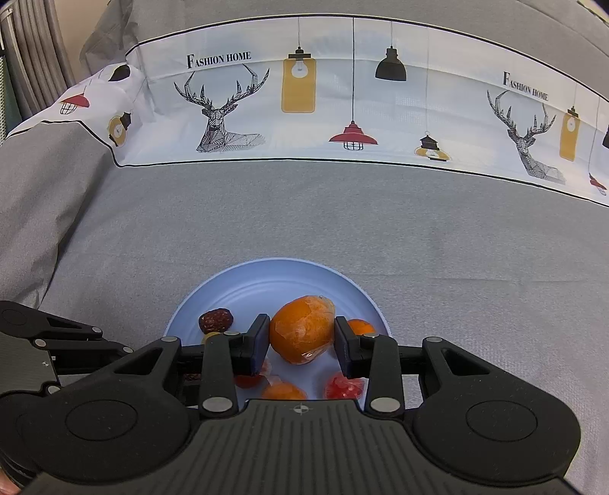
Which is farther away in this picture, point (122, 294) or point (257, 22)?
Point (257, 22).
the depth at point (388, 109)?
45.6cm.
Please verify whether the lens is less than 70cm from point (314, 102). Return a boolean.
True
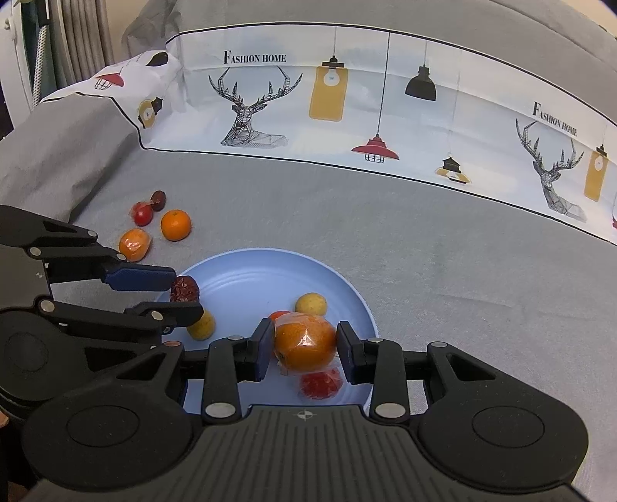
Which is farther away in this picture, point (372, 355) or point (323, 159)?
Point (323, 159).
the depth at point (295, 30)?
42.3cm.
Please verify whether the lens is less than 30cm from point (70, 255). Return a boolean.
True
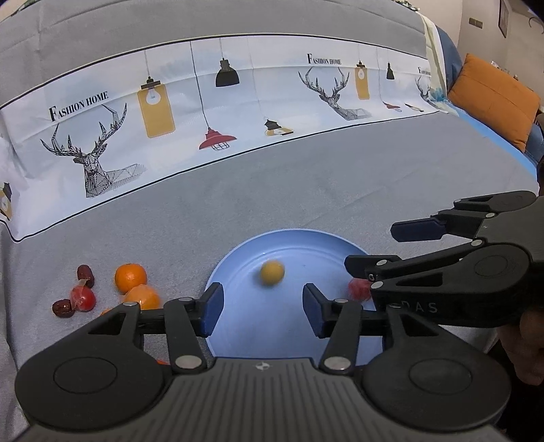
Which is farther away in this picture, point (174, 100) or point (288, 79)?
Point (288, 79).
the depth at point (188, 245)?
31.0cm.
Please verify whether the lens is less than 100cm from point (389, 131). Return a boolean.
True
